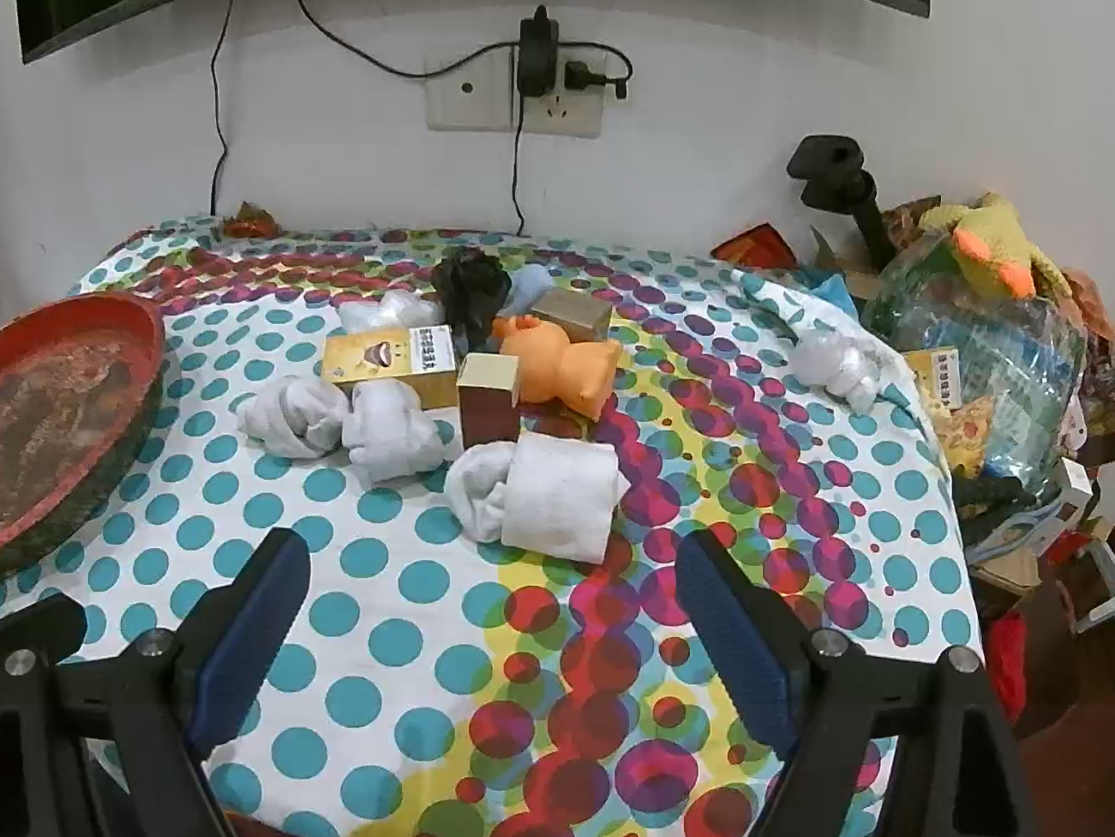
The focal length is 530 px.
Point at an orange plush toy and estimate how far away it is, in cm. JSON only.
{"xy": [557, 370], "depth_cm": 31.0}
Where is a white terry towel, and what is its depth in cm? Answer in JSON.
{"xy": [295, 416], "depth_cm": 28.0}
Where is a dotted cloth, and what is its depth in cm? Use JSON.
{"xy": [495, 719], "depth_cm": 18.6}
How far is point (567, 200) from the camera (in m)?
0.511
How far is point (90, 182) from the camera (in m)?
0.568
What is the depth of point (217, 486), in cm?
28.1
